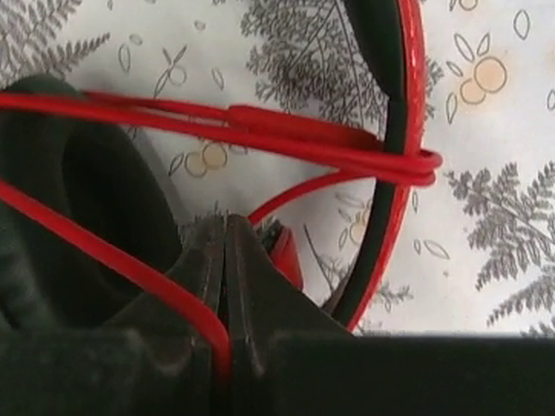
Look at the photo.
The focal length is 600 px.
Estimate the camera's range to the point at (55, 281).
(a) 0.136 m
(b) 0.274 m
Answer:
a
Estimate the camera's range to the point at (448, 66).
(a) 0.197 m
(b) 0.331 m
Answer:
a
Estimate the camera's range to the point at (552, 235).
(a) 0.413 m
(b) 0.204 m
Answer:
b
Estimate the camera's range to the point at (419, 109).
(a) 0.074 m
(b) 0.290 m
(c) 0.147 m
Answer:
c
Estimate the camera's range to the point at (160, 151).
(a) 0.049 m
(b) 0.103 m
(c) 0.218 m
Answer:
c
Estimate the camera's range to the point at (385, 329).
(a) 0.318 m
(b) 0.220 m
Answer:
b
